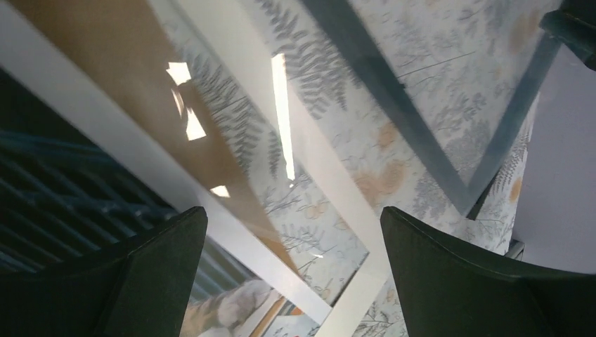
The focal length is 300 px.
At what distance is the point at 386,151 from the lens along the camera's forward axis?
0.781 feet

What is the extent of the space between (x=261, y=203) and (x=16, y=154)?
108 millimetres

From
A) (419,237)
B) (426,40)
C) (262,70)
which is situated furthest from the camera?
(426,40)

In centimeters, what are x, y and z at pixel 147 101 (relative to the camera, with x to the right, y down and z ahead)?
(-6.4, -3.0, 12.7)

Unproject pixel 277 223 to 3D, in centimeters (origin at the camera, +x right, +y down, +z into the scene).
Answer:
(-1.4, 3.2, 18.8)

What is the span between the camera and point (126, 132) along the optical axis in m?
0.125

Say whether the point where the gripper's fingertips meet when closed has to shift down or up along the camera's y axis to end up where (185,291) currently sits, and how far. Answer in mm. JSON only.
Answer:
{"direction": "down", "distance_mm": 29}

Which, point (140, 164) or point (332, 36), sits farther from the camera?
point (332, 36)

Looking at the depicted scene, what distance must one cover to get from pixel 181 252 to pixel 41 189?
2.25 inches

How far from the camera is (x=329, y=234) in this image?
0.221 m

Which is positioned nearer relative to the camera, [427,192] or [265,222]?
[265,222]

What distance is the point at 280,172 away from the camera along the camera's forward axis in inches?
7.08

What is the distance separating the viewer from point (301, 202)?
196 millimetres

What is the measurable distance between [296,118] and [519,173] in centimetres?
43.6

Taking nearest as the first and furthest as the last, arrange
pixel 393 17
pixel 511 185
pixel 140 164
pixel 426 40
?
pixel 140 164 < pixel 393 17 < pixel 426 40 < pixel 511 185

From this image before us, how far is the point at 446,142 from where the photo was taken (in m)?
0.293

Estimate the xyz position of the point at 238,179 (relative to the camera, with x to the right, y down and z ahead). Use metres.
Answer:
(-0.033, 0.004, 0.163)

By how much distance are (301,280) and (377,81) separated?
0.150 meters

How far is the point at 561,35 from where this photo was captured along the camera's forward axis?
25.8cm

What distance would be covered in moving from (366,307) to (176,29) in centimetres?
26.2

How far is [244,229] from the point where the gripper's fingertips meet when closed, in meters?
0.040

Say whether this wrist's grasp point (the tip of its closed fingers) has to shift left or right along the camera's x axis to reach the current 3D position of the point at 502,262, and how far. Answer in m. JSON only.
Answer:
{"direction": "right", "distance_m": 0.055}

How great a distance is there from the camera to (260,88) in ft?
0.519

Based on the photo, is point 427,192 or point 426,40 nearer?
point 426,40

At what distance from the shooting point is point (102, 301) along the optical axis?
6.9 cm

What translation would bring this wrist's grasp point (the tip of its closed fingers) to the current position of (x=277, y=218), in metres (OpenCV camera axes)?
(-0.011, 0.010, 0.038)
